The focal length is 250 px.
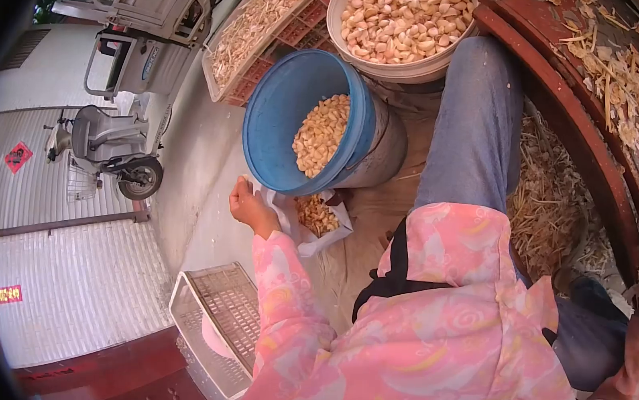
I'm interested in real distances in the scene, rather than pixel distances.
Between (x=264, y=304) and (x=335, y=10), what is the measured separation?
1.879 feet

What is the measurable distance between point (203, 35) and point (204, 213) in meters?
0.922

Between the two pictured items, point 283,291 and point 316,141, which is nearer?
point 283,291

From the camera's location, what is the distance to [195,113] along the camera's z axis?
4.343ft

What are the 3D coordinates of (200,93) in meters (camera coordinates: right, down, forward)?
(-0.748, -0.643, 1.284)

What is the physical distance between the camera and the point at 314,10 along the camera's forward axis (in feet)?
1.852

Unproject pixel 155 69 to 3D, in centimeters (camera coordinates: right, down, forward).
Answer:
(-78.9, -60.0, 84.0)

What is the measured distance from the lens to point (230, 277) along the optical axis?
964mm

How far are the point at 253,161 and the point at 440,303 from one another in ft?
1.603

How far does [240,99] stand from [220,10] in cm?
124.1

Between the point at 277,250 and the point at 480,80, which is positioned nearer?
the point at 480,80

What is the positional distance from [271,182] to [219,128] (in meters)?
0.858

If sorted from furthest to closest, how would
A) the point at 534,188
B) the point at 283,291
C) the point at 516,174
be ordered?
1. the point at 534,188
2. the point at 516,174
3. the point at 283,291

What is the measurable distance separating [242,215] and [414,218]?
11.70 inches

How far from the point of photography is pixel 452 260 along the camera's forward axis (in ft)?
0.889

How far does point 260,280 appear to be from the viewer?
37.3 cm

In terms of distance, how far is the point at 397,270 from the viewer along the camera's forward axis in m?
0.322

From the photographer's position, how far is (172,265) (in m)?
1.469

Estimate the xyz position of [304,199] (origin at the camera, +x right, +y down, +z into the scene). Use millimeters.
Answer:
(-51, -1, 832)

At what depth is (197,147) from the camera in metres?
1.313

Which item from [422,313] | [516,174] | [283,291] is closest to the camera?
[422,313]

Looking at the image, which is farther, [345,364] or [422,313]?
[422,313]

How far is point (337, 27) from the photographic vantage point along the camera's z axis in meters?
0.430
